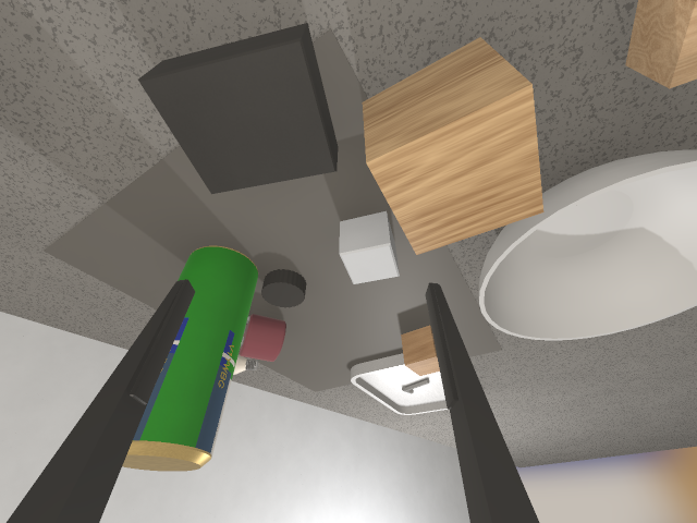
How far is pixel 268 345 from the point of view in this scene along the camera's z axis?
280 mm

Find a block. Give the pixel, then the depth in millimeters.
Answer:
(455, 147), 111 millimeters

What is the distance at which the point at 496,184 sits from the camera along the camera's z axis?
0.403ft

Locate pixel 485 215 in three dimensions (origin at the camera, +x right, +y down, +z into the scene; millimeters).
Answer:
(59, -20, 134)

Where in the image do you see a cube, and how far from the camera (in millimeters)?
(368, 248), 187 millimeters

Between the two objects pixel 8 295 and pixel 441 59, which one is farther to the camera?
pixel 8 295

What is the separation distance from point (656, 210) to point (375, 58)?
203 millimetres

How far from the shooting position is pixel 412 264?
0.245m

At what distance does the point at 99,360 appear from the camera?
48.6 centimetres

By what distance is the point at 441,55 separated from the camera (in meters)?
0.140

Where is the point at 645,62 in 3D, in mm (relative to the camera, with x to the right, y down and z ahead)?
(126, -84, 131)

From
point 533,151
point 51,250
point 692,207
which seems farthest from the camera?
point 51,250

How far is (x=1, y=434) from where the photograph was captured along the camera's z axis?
0.383 m

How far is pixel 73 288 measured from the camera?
0.889 ft

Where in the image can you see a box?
(248,110)

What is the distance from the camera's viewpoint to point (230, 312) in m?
0.200

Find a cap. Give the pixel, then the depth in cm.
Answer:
(283, 288), 24.6 cm

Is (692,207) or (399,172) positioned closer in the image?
(399,172)

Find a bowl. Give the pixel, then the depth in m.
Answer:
(599,253), 0.229 m

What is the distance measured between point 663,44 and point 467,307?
213 millimetres

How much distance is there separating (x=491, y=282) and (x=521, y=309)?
0.142 ft

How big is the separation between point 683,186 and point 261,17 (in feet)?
0.791

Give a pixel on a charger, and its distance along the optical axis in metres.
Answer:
(263, 338), 0.278 metres
